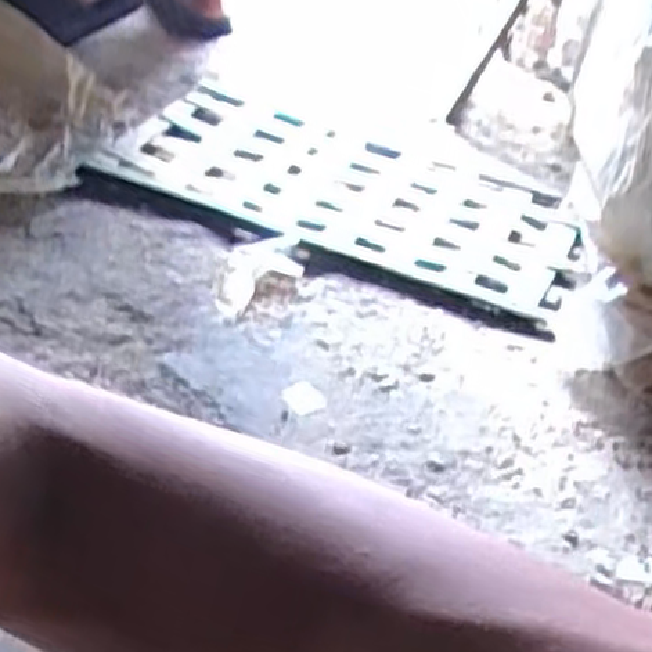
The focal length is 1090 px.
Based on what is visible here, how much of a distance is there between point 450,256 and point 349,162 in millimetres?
231

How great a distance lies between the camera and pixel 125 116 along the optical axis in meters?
1.42

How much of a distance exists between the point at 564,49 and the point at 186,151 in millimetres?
610

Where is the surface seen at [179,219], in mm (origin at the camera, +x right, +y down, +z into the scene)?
(-156, -113, 1165)

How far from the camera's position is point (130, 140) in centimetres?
132.4

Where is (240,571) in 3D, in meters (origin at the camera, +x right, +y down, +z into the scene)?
(-0.019, 0.054, 0.241)

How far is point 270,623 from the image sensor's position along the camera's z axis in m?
0.24

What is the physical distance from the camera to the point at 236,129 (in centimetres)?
142.1

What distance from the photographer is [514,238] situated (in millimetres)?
1257

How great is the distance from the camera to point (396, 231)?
122.6 centimetres

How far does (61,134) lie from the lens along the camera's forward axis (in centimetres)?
135.0

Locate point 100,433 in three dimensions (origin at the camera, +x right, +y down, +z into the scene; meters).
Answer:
(-0.053, 0.025, 0.257)

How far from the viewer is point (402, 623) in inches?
8.98

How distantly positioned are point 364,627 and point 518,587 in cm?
3.4

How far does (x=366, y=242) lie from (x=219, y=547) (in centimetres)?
95.2

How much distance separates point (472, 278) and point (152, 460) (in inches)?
37.04

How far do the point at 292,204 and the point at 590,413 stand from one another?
1.443 feet

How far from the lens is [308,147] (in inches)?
53.76
